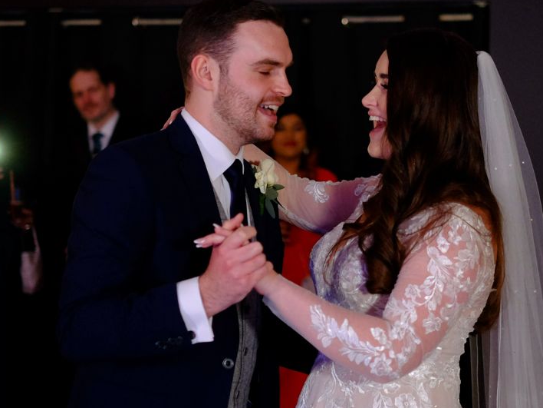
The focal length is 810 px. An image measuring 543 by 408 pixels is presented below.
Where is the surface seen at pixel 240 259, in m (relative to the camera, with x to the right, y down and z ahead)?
(-0.06, 0.11, 1.63)

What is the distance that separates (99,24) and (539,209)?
3345 mm

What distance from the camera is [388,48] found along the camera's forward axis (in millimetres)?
2077

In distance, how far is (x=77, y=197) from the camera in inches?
72.7

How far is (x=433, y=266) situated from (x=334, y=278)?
14.2 inches

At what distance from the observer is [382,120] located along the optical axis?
217cm

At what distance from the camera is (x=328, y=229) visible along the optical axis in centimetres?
264

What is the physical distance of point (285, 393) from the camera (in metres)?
4.11

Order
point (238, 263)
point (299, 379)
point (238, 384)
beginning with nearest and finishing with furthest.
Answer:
point (238, 263)
point (238, 384)
point (299, 379)

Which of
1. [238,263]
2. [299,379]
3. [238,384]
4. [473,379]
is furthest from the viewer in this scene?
[299,379]

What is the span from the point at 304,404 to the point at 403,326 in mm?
479

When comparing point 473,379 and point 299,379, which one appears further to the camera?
point 299,379

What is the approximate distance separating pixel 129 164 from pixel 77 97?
3.16 metres

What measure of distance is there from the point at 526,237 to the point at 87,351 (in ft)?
3.84

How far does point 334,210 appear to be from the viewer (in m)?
2.61

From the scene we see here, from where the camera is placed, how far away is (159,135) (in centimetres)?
198

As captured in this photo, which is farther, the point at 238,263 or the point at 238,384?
the point at 238,384

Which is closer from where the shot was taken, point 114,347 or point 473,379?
point 114,347

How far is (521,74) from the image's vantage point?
4.73 m

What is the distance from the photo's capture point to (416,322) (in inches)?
71.3

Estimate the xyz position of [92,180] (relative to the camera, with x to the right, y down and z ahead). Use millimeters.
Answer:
(-407, -54, 1826)

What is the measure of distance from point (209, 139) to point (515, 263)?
0.87 metres

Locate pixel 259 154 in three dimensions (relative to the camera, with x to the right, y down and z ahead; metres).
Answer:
(-0.04, -0.16, 2.56)
